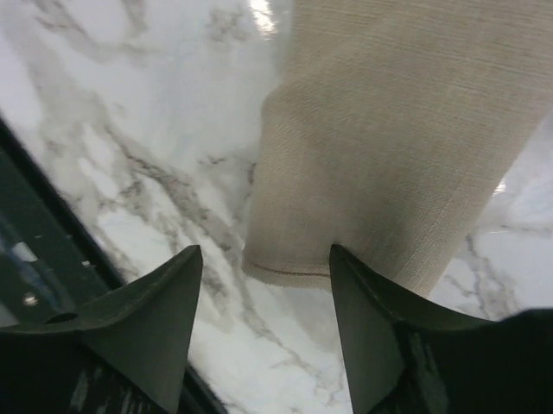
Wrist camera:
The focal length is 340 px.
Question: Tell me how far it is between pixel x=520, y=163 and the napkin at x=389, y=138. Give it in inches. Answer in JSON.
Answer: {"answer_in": 1.9}

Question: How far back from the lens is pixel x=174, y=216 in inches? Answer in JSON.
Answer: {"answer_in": 7.2}

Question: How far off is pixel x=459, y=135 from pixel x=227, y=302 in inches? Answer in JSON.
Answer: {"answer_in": 6.0}

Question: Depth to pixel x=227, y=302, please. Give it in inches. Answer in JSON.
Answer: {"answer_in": 8.1}

